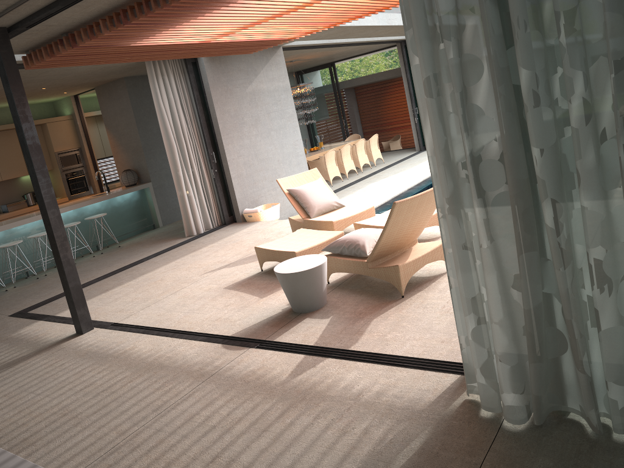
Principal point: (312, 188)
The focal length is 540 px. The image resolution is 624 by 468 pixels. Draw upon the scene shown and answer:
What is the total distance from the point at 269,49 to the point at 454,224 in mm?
8395

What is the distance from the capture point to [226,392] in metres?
3.49

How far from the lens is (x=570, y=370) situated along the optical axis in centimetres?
250

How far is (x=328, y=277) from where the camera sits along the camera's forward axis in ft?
17.0

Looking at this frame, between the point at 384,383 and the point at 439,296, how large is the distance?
1.32m

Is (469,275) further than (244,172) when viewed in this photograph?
No

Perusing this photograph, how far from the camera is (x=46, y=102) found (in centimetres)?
1150

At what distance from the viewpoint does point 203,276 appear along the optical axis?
6.44 m

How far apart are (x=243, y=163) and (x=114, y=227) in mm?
2744

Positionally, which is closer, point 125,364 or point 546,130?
point 546,130

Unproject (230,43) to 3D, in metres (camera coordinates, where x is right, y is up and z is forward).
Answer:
(-1.14, 2.02, 7.50)

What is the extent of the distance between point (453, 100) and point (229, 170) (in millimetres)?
6999

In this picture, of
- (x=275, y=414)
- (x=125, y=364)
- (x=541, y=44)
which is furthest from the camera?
(x=125, y=364)

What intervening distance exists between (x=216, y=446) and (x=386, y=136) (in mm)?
19383

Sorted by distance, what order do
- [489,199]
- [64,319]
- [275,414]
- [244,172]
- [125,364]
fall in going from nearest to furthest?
[489,199] < [275,414] < [125,364] < [64,319] < [244,172]

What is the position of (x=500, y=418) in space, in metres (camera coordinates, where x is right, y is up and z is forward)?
(0.93, -1.13, 2.64)

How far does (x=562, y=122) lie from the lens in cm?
230

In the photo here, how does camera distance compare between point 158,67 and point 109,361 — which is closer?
point 109,361

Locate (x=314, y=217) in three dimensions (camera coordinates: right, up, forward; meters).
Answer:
(0.04, -0.38, 7.03)

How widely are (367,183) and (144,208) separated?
4994 millimetres

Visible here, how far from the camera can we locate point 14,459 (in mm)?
2757

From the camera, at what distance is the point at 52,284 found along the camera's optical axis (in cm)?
767

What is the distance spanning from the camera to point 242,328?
4554 mm
